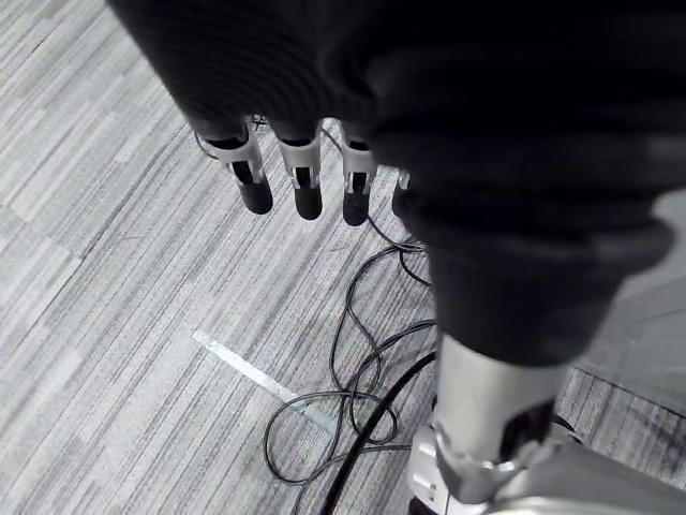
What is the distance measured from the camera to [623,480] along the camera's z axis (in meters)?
0.168

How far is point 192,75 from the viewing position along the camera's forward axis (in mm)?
65

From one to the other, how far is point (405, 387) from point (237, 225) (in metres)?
0.436

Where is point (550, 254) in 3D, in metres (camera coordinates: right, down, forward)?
(0.055, -0.004, 0.089)

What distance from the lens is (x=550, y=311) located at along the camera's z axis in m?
0.105

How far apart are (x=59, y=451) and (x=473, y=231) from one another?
31.25 inches

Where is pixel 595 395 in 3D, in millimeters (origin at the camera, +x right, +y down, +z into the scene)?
(350, 181, 460)

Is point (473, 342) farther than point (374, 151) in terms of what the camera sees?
Yes

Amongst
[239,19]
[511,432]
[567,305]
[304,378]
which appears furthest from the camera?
[304,378]

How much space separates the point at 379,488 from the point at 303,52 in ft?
1.800

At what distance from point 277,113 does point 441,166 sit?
0.143 ft

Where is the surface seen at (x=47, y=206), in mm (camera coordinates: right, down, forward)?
(-694, -142, 745)

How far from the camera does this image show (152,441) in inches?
21.39

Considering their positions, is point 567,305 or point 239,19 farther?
point 567,305

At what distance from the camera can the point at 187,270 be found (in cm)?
63.4

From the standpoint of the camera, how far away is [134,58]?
33.32 inches

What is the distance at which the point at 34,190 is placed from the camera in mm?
767

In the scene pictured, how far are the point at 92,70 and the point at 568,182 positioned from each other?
1.186 meters

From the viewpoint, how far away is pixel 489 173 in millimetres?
83

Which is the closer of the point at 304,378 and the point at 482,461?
the point at 482,461

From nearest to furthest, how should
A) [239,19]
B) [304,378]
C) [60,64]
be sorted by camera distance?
[239,19], [304,378], [60,64]

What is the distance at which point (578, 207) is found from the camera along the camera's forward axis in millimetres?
82

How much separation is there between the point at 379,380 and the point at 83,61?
3.710 feet
